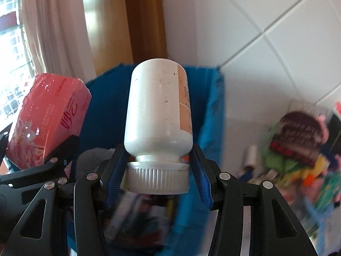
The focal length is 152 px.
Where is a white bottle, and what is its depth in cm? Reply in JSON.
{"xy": [159, 111], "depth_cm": 10.1}
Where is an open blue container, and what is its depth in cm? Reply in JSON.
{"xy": [211, 116], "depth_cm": 24.7}
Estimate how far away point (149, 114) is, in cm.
10.1
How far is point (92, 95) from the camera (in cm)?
46.5
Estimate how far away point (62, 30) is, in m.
0.990
